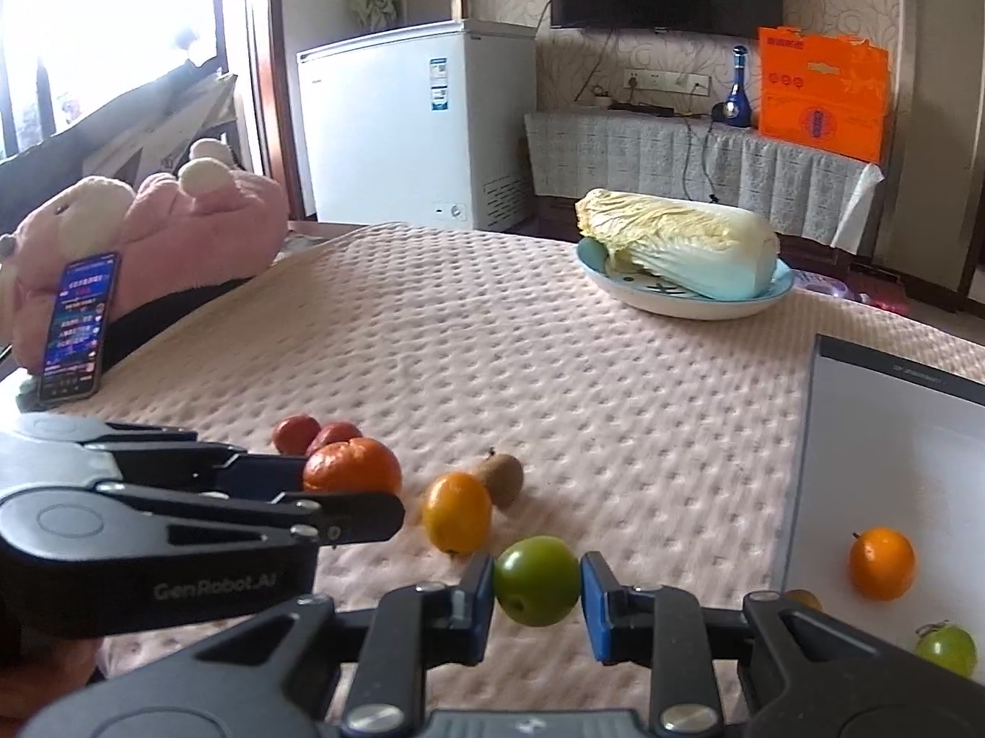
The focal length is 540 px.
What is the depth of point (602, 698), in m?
0.185
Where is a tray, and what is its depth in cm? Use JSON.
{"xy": [928, 454], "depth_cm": 28.0}
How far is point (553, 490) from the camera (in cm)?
27.7
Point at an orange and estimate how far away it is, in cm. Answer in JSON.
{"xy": [884, 564], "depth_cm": 19.1}
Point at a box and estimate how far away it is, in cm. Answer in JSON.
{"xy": [823, 89], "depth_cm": 118.2}
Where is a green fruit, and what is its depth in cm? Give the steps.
Location: (535, 574)
Endpoints: (537, 536), (537, 627)
Span in the image = 627 - 536 = 91 px
Real span ≈ 2.4 cm
Distance = focal length × real span / span in the image = 540 × 2.4 / 91 = 14.2 cm
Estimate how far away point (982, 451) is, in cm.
27.8
